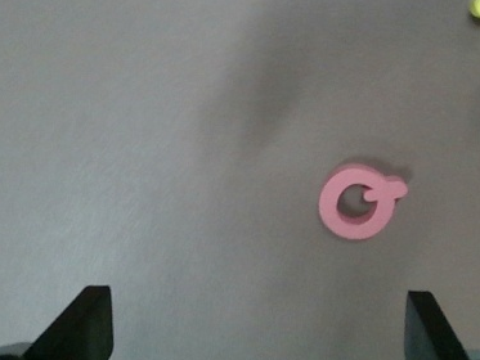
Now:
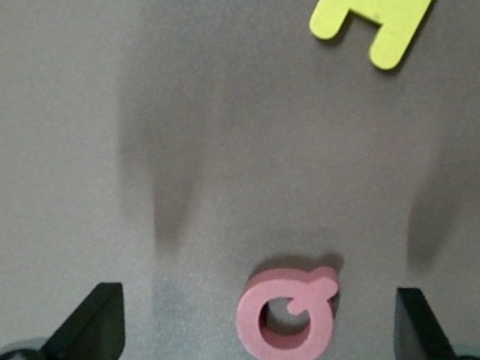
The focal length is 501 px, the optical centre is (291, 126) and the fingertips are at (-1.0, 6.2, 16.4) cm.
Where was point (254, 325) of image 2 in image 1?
[334, 198]
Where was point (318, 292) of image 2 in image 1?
[391, 190]
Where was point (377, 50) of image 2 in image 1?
out of view
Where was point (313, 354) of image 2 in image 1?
[368, 233]
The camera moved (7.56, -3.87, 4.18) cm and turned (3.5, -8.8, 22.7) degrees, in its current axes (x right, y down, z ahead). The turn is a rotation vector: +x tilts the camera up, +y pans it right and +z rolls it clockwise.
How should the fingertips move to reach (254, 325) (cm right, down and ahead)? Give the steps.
Same point in image 1: (334, 198)
Lens distortion: small
Corrected for the turn = (334, 198) rotated by (-3.5, 8.8, -22.7) degrees = (444, 193)
Parallax in x = 444 - 254 = 190 px
Pixels from centre = 444 - 291 = 153 px
Depth = (focal length * move right - pixels from centre * move ahead) / parallax = (501 * 7.56 - 153 * 4.18) / 190 = (3787.56 - 639.54) / 190 = 3148.02 / 190 = 16.6 cm
Right of the camera = (x - centre x) * depth / focal length = (254 - 291) * 16.6 / 501 = -1.2 cm
Down from the camera = (y - centre y) * depth / focal length = (325 - 126) * 16.6 / 501 = 6.6 cm
From the fingertips = (right, down, depth) - fingertips = (-1.2, 6.6, 16.6) - (-1.0, 6.2, 16.4) = (-0.2, 0.4, 0.2) cm
Between the fingers? yes
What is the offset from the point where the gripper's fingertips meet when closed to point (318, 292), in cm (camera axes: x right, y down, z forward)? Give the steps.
Same point in image 1: (391, 190)
Lens distortion: small
Corrected for the turn = (391, 190) rotated by (-3.5, 8.8, -22.7) degrees = (498, 163)
Parallax in x = 498 - 318 = 180 px
Pixels from centre = 498 - 291 = 207 px
Depth = (focal length * move right - pixels from centre * move ahead) / parallax = (501 * 7.56 - 207 * 4.18) / 180 = (3787.56 - 865.26) / 180 = 2922.3 / 180 = 16.2 cm
Right of the camera = (x - centre x) * depth / focal length = (318 - 291) * 16.2 / 501 = 0.9 cm
Down from the camera = (y - centre y) * depth / focal length = (292 - 126) * 16.2 / 501 = 5.4 cm
From the fingertips = (right, down, depth) - fingertips = (0.9, 5.4, 16.2) - (-1.0, 6.2, 16.4) = (1.9, -0.8, -0.2) cm
Between the fingers? yes
